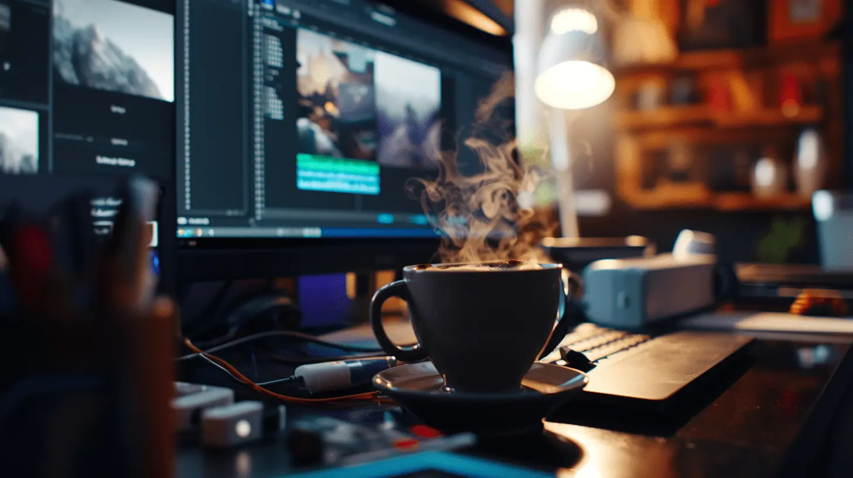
Could a parallel gripper set to 300 mm close around the desk lamp? Write 1 for yes and 0 for no.
1
Length of the black saucer? Measure in mm.
134 mm
Please work out how wide the orange cable located at (274, 393) is. Measure in mm.
4 mm
